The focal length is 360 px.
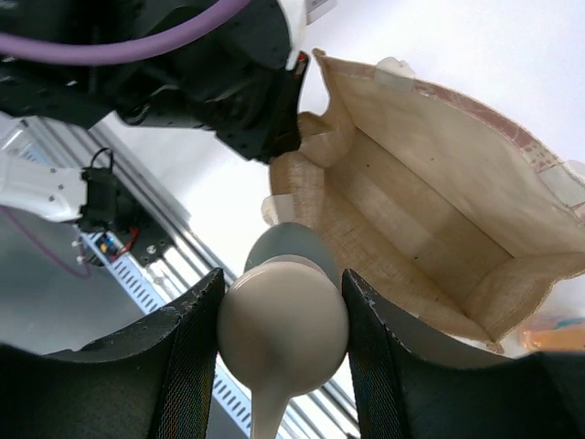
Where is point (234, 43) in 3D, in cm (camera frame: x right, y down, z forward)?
(-2.9, -8.9, 17.6)

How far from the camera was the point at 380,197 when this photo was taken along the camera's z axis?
0.568 m

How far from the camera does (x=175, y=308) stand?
0.322 feet

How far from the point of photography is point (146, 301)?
604 millimetres

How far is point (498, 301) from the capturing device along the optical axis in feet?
1.187

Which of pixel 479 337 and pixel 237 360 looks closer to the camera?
pixel 237 360

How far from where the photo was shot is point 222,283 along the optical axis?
128 millimetres

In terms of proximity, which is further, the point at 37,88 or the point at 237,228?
the point at 237,228

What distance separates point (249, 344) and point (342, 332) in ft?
0.101

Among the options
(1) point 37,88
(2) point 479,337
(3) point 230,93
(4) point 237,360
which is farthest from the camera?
(2) point 479,337

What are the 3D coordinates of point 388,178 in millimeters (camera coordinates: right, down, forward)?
(152, -70, 570)

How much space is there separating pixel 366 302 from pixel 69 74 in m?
0.183

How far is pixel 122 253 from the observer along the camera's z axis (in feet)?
2.035

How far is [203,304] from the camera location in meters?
0.106

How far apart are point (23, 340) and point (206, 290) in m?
0.715

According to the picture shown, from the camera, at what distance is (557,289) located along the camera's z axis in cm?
50.4

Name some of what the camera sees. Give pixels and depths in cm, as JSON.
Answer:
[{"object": "aluminium rail", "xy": [137, 274], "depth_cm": 61.3}]

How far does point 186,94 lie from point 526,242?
426mm
